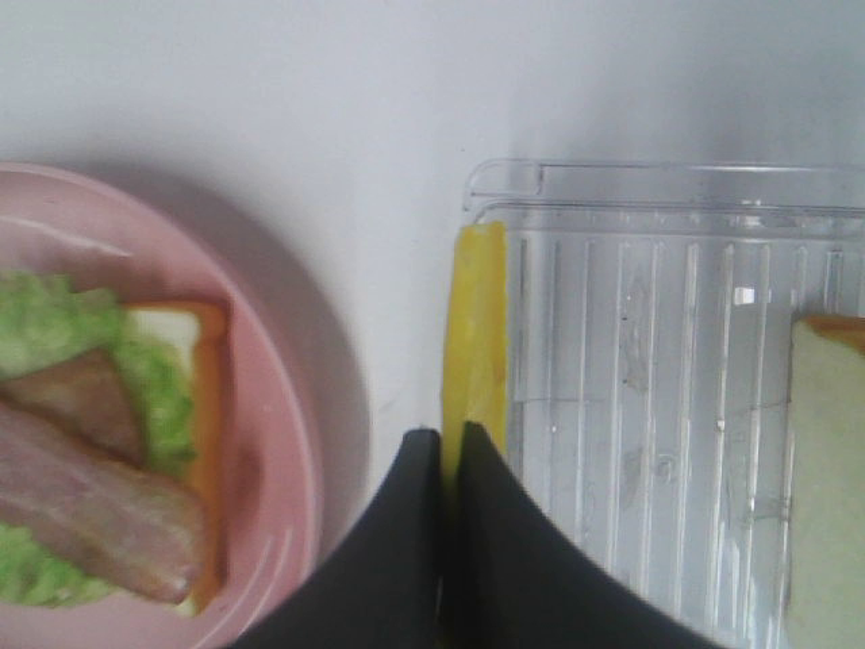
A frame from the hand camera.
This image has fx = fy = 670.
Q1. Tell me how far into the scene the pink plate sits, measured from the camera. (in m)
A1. 0.246

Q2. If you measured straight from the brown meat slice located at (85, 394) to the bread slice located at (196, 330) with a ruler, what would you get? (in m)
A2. 0.040

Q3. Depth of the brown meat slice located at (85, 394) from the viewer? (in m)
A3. 0.223

